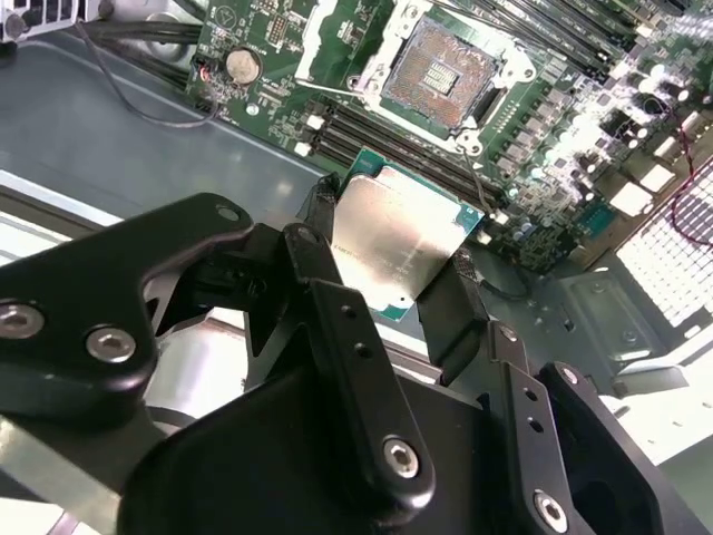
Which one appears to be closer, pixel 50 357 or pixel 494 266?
pixel 50 357

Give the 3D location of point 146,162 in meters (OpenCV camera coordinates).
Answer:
(-0.108, -0.053, 0.227)

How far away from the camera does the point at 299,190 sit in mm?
283

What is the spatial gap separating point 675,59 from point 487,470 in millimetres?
302

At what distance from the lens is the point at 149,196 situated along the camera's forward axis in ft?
0.681

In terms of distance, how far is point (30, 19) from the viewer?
0.705 ft

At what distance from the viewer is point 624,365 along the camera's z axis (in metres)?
0.237

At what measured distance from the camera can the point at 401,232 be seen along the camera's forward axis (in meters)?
0.147

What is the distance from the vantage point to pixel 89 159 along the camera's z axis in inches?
8.13

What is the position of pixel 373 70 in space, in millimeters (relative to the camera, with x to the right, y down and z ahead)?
(11, -119, 270)

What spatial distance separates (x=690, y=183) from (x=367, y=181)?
24.2 centimetres

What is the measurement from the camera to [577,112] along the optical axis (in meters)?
0.285

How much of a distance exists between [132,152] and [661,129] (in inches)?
12.76

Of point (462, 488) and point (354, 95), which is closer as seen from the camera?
point (462, 488)

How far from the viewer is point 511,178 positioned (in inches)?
12.40

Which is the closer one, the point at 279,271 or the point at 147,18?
the point at 279,271

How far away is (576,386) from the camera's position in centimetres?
10.8

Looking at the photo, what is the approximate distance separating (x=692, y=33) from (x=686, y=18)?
10mm

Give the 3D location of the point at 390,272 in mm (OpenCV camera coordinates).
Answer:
(12, 3, 153)

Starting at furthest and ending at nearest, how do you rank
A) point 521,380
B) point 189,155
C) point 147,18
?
point 147,18 → point 189,155 → point 521,380

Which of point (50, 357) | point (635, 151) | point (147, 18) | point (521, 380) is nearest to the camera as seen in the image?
point (50, 357)

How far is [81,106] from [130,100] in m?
0.033
